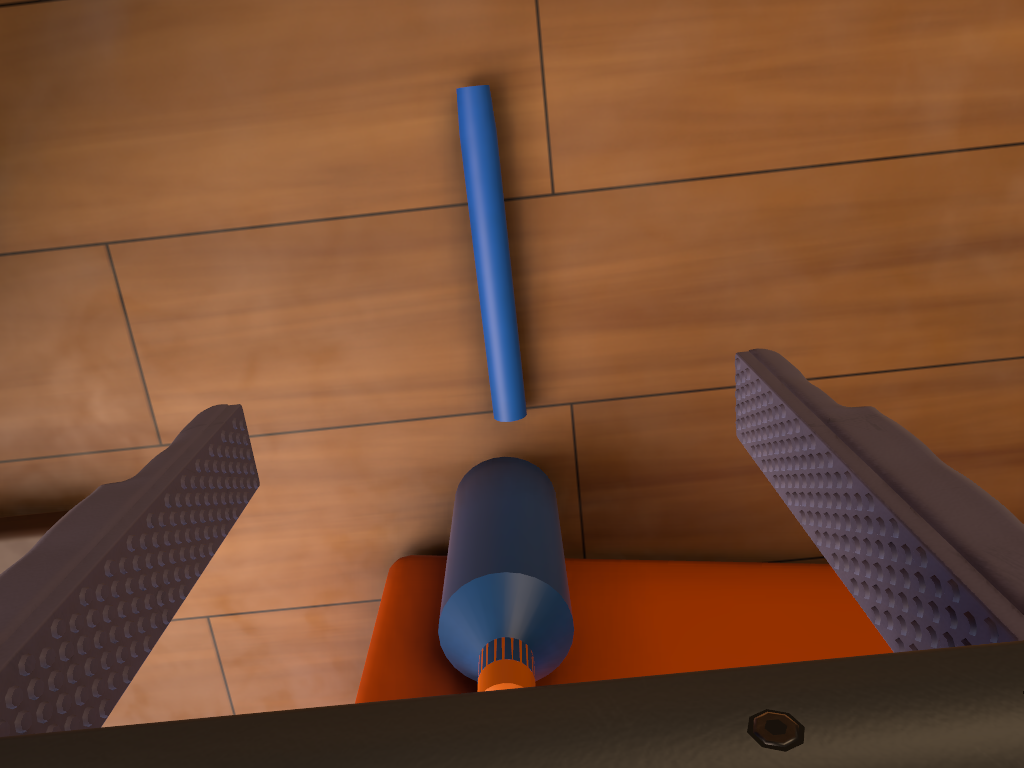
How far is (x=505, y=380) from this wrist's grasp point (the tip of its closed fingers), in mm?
154

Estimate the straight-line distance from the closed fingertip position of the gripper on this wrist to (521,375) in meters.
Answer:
0.159

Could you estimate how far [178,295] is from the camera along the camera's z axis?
1.191ft

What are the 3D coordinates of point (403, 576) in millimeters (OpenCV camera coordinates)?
(-53, 93, 380)

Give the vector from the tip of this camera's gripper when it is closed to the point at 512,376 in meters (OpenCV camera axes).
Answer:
(0.006, -0.013, 0.153)

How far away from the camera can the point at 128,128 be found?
33.9 centimetres

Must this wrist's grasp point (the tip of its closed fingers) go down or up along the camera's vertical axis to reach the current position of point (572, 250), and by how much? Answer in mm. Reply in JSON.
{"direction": "up", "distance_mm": 71}

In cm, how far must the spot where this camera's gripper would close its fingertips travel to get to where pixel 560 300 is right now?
16.7

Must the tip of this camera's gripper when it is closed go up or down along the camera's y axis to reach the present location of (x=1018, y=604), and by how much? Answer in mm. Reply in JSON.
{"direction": "down", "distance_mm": 18}

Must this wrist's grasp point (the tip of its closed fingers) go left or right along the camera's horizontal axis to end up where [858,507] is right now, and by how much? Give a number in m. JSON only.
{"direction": "right", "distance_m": 0.064}

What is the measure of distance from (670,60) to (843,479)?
249mm

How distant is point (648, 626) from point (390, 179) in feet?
0.751

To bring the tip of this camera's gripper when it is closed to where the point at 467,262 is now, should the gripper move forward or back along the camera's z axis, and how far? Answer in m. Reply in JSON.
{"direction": "forward", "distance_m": 0.151}

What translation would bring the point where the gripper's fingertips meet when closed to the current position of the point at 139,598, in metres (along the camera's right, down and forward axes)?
(-0.063, 0.030, -0.065)

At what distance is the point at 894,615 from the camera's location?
12.4 centimetres

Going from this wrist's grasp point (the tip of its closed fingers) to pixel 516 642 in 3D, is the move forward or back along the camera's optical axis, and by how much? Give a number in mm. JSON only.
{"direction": "forward", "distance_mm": 71}

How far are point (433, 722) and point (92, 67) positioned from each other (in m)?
0.351

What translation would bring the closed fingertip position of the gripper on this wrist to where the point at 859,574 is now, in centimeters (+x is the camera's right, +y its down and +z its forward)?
(6.6, 2.4, -7.2)

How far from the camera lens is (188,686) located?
434 millimetres

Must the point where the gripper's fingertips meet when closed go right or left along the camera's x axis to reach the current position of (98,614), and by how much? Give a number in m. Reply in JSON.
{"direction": "left", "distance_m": 0.063}
